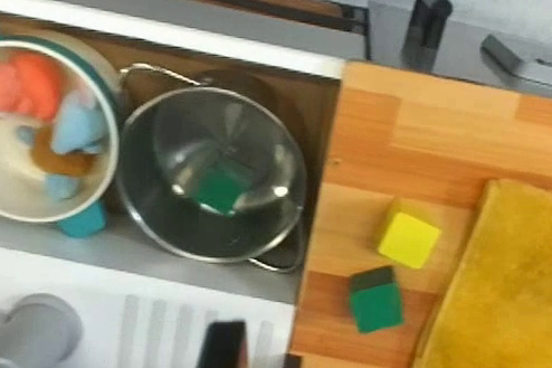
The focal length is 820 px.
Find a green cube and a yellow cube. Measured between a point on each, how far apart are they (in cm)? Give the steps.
Green cube: at (376, 301), depth: about 52.6 cm
Yellow cube: at (410, 239), depth: about 50.3 cm
Gap in the image plane: about 4.4 cm
Depth gap = 52.6 - 50.3 = 2.3 cm
Distance = sqrt(gap in the image plane^2 + depth gap^2) = sqrt(4.4^2 + 2.3^2) = 5.0 cm
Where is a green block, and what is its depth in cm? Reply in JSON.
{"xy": [219, 189], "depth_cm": 59.6}
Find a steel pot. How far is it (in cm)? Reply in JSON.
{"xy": [155, 204], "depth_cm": 57.1}
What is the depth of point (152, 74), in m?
0.583
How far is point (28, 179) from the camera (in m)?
0.602
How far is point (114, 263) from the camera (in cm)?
55.2
